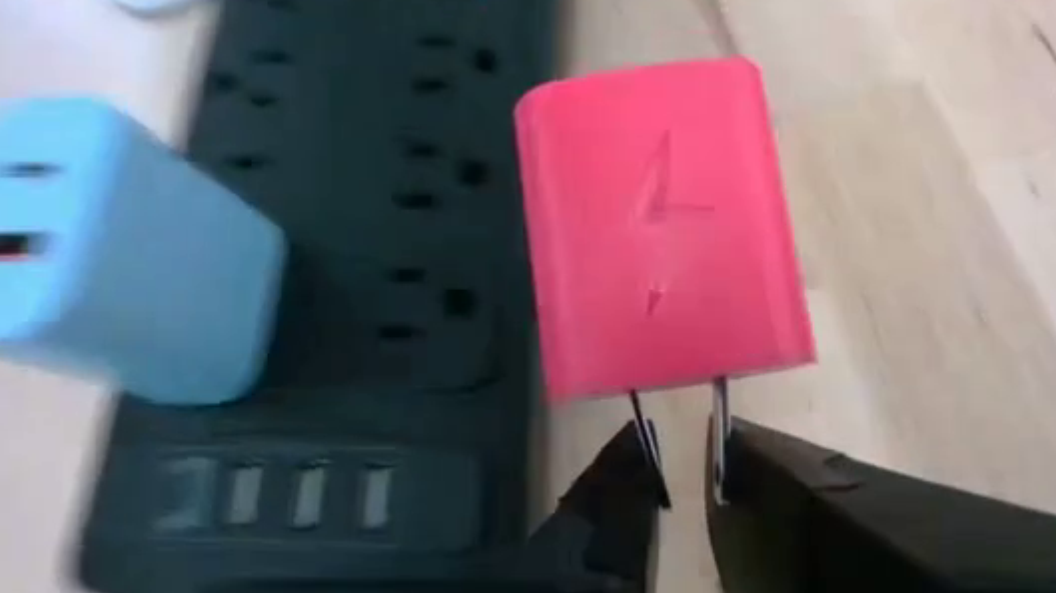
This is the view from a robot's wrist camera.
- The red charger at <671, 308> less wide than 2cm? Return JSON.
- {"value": false}
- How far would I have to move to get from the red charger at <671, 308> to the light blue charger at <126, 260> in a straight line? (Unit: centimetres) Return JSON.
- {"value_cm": 8.7}
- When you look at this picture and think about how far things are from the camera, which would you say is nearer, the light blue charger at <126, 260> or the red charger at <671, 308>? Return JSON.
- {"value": "red charger"}
